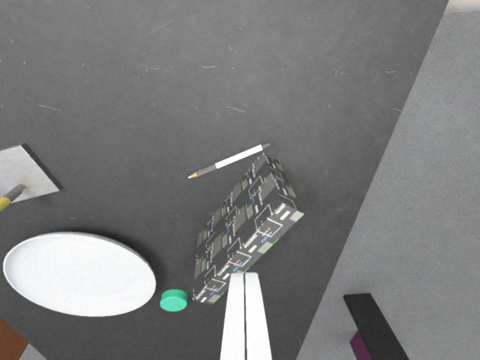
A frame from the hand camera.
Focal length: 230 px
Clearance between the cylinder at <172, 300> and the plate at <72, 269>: 3.7 cm
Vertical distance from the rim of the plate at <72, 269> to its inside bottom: 2.7 cm
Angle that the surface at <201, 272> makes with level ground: 90 degrees
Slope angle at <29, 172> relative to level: 0 degrees
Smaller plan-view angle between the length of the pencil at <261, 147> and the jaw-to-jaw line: 21 degrees
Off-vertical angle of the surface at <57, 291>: 64 degrees
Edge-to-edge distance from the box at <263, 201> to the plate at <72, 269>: 10.1 cm
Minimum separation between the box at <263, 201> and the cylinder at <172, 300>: 18.0 cm
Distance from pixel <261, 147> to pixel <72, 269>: 44.1 cm
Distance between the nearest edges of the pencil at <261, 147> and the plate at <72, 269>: 17.2 cm
